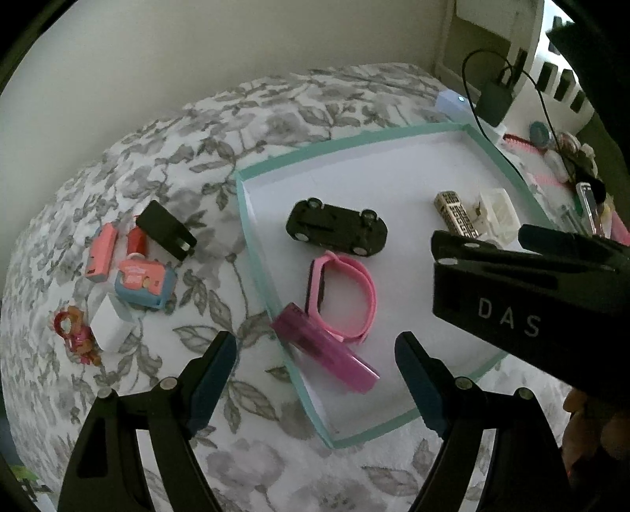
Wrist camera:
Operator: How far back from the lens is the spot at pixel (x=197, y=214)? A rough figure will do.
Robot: Depth: 220 mm.
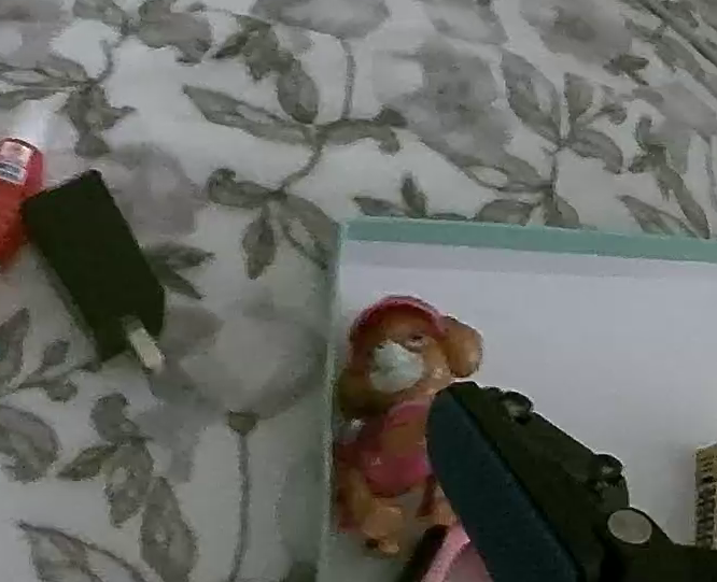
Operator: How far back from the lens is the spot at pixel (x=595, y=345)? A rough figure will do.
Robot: Depth: 263 mm.
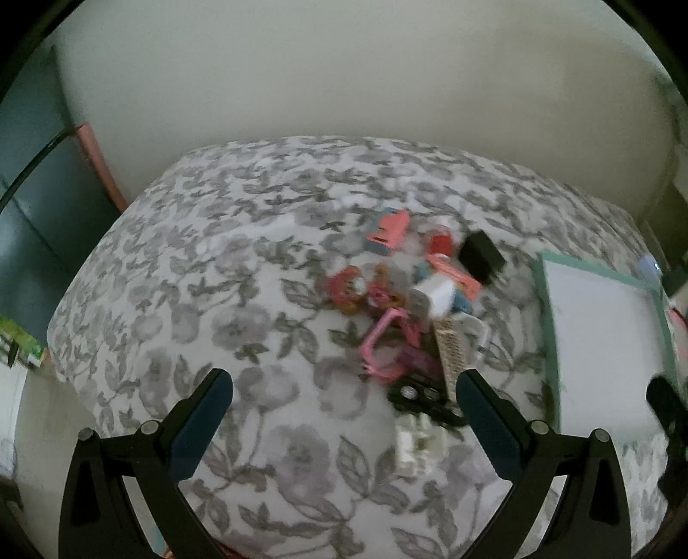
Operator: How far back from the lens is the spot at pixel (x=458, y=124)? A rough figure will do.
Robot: Depth: 432 mm.
